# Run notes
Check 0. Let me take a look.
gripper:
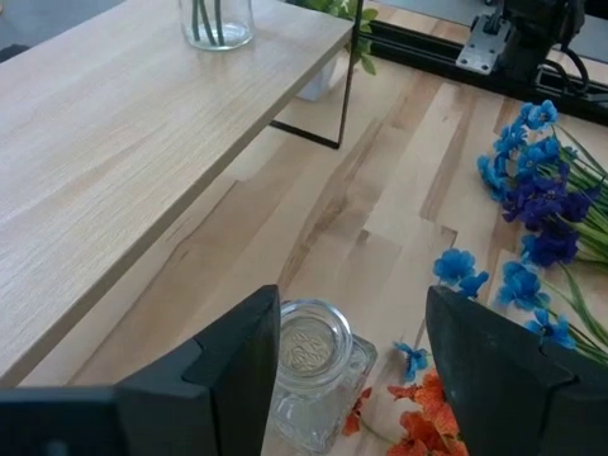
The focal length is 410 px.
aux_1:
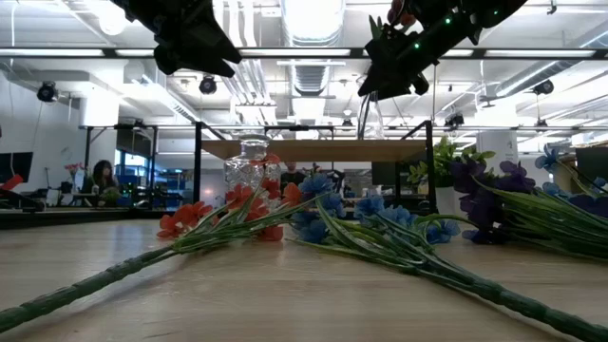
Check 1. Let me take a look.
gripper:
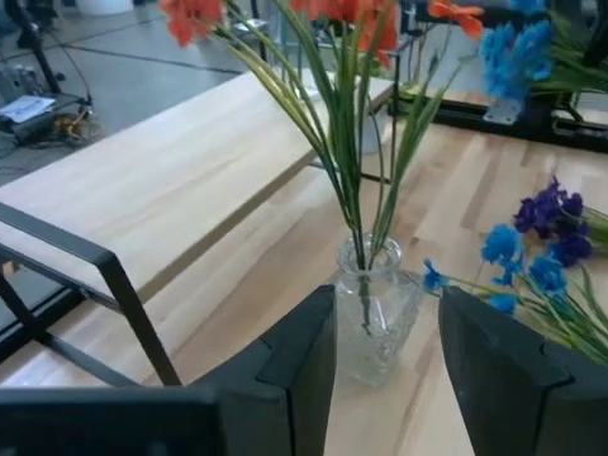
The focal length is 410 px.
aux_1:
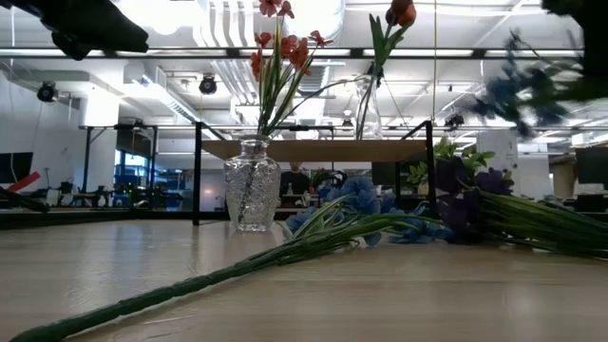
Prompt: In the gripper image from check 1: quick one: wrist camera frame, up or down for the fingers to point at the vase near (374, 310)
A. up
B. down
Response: B. down

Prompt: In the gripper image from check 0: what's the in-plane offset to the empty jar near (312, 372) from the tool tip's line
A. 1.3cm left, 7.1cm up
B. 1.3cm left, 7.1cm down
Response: B. 1.3cm left, 7.1cm down

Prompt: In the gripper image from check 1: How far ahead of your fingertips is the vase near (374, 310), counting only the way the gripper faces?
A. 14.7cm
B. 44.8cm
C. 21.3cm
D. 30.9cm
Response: A. 14.7cm

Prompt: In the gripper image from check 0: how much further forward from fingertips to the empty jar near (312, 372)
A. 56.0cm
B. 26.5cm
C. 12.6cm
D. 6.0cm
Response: D. 6.0cm

